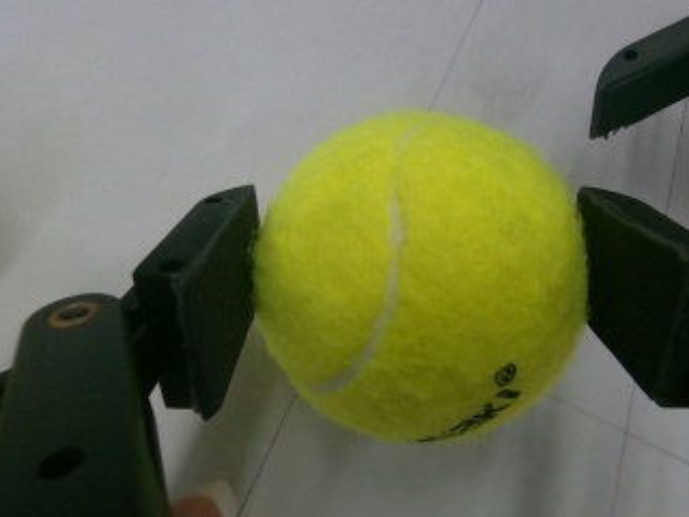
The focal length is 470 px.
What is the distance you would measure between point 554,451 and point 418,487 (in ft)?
0.134

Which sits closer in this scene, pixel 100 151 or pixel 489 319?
pixel 489 319

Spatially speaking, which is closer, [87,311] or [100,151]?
[87,311]

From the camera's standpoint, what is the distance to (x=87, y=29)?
0.470 feet

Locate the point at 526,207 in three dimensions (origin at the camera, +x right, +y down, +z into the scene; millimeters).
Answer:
(27, -7, 67)

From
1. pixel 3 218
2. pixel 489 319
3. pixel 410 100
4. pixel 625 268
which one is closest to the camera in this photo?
pixel 489 319

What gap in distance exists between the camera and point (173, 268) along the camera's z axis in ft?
0.257

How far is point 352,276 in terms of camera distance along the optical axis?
0.217 feet

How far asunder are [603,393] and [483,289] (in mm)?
99

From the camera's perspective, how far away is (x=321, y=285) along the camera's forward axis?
0.226 ft

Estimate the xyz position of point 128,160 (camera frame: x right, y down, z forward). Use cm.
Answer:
(-5.8, -2.7, 13.2)

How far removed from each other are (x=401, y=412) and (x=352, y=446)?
0.054m

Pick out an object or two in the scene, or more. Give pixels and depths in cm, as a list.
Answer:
- yellow tennis ball (418, 276): 6.3 cm

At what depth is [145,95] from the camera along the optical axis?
0.139 metres

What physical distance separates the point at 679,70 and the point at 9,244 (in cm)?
16.9

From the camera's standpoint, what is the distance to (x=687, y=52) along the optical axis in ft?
0.340

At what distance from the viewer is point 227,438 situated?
11.4 centimetres

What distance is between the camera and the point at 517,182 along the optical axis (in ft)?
0.224
